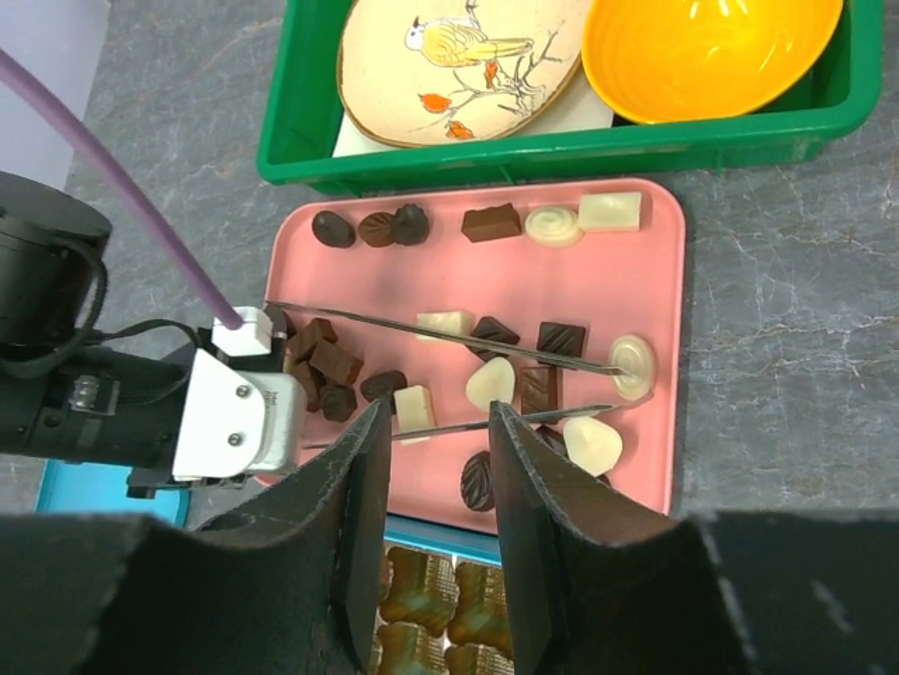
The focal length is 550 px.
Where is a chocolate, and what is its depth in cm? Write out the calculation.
Location: (492, 224)
Edge pixels: (462, 228), (518, 218)
Span in pixels = √((518 − 462)² + (228 − 218)²) = 57 px
Actual span ≈ 3.8 cm
Depth = focal length × actual span / span in pixels = 550 × 3.8 / 57 = 36.7 cm
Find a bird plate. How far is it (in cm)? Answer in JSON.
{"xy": [431, 71], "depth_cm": 39.7}
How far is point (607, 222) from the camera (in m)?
0.33
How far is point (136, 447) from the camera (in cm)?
26.3
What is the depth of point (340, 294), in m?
0.42
